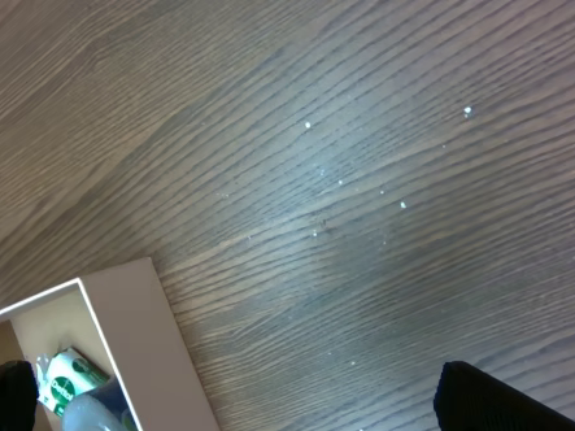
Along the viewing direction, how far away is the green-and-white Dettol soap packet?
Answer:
0.392 metres
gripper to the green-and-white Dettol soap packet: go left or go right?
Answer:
left
